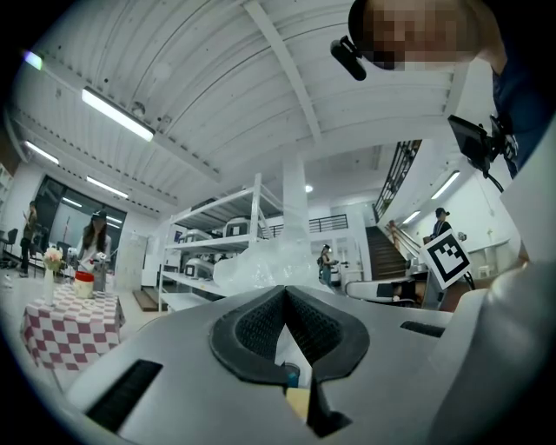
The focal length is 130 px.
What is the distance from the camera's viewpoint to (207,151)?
6.006 ft

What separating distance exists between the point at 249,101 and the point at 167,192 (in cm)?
315.7

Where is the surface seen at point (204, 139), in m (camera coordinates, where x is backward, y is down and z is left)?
(-1.610, -1.221, 1.147)

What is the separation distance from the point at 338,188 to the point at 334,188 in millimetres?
230

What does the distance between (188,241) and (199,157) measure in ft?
4.640

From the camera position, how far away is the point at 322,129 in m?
1.552

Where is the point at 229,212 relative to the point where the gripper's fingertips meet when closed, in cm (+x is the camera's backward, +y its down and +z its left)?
(-147.1, -16.5, 65.8)

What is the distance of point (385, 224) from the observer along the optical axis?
4781mm

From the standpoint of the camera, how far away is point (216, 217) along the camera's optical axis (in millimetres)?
1708

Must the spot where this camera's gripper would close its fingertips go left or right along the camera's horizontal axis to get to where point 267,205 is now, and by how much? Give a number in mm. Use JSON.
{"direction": "left", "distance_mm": 167}

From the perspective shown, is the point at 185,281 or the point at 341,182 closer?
the point at 185,281

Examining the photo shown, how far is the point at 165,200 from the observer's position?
2.862 meters

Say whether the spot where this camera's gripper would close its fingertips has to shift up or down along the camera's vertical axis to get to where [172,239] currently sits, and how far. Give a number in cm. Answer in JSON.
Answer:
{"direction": "down", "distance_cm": 62.0}

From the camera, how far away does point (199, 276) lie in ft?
4.403

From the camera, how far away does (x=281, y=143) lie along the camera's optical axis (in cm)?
180.8

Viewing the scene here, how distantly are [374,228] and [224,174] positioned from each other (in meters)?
6.904

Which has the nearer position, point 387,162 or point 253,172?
point 253,172

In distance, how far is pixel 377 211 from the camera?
6.098 meters

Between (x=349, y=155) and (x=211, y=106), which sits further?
(x=349, y=155)

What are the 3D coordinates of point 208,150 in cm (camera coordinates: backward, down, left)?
(-182.3, -114.7, 119.4)

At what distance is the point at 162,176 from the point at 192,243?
2.240 metres

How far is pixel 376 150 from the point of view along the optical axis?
189.62 inches

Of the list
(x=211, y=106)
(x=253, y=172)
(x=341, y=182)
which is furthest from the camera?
(x=341, y=182)

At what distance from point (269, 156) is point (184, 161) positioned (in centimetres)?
137.8

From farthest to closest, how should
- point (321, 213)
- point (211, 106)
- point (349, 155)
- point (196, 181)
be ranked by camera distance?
point (321, 213)
point (349, 155)
point (196, 181)
point (211, 106)

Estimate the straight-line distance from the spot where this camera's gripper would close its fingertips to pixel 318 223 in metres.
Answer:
7.540

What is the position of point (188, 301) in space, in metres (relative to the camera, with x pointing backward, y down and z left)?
(-1.544, 1.189, 1.381)
